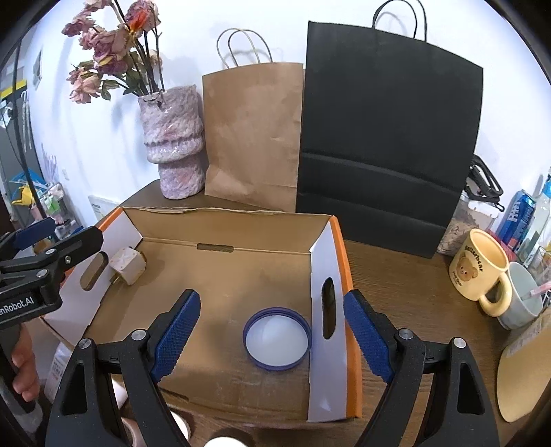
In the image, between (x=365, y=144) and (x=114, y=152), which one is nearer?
(x=365, y=144)

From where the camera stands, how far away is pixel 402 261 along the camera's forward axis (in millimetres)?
284

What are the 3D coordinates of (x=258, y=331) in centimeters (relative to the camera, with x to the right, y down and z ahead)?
(-1.4, 10.2, 20.1)

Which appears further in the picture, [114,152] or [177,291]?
[114,152]

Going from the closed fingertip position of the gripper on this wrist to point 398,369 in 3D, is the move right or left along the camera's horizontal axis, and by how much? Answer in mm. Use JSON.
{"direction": "right", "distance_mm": 41}

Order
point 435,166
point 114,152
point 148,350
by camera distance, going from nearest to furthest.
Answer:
point 148,350, point 435,166, point 114,152

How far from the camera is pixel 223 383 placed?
159mm

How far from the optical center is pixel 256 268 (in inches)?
10.91

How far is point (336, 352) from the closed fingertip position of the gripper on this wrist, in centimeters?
8.0

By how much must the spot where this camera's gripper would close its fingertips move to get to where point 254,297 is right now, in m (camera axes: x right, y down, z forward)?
(-0.022, 0.040, 0.112)

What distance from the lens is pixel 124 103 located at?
430 millimetres

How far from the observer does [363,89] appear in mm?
199

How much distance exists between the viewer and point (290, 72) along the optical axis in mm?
255

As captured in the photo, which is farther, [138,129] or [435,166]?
[138,129]

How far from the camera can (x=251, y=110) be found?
0.307 m

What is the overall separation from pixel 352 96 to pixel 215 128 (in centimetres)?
25.7

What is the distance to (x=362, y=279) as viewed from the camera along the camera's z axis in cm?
26.2

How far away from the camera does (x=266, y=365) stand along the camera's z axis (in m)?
0.170

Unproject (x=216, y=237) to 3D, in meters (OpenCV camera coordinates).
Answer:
(-0.080, 0.006, 0.296)

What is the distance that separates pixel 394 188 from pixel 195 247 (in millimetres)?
305

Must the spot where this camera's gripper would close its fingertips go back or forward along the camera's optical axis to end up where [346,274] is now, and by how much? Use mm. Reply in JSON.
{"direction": "forward", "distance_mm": 50}

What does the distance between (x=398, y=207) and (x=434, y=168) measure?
0.080 m

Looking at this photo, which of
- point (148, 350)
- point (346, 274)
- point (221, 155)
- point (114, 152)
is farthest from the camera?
point (114, 152)

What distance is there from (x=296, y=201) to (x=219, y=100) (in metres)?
0.234

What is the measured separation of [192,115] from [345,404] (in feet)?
1.518

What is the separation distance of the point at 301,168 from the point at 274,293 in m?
0.176

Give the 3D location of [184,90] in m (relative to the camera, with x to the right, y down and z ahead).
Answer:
(-0.161, -0.261, 0.298)
